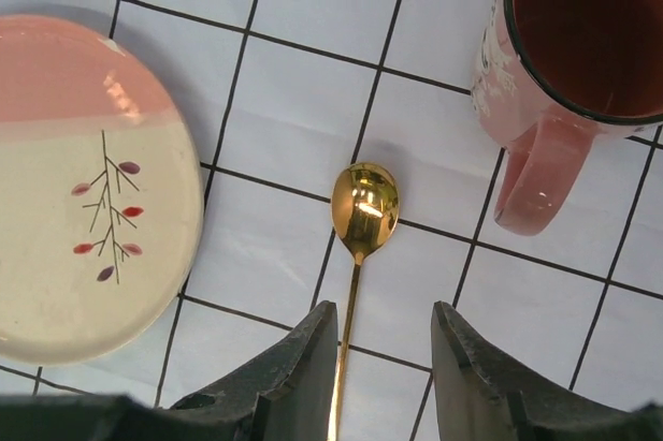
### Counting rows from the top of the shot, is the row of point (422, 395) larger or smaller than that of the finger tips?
The row number is larger for point (422, 395).

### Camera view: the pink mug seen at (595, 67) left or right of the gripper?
Pretty sure it's right.

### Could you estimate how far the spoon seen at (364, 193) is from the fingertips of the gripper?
The spoon seen at (364, 193) is 4.5 inches away.

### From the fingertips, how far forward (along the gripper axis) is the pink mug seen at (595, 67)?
Something like 6.2 inches.

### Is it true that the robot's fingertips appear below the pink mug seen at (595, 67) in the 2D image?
Yes.

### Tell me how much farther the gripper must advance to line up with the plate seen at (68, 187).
5.1 inches from the fingertips.

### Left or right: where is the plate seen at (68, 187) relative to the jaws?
That's left.

